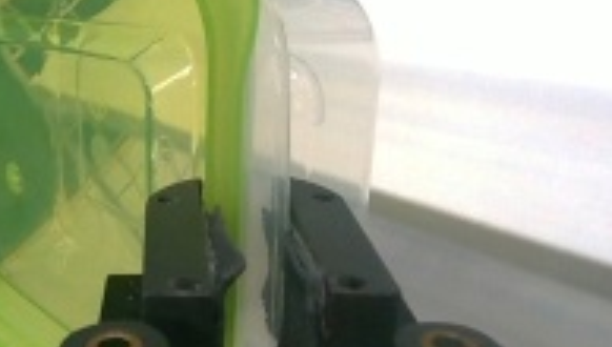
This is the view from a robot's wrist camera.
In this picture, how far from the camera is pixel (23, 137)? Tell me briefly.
Pixel (23, 137) appears at a camera distance of 187 mm.
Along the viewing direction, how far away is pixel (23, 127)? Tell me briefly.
From the viewpoint of this photo, pixel (23, 127) is 185 mm away.
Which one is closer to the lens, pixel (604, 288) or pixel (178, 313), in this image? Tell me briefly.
Between pixel (604, 288) and pixel (178, 313), the one more in the foreground is pixel (178, 313).
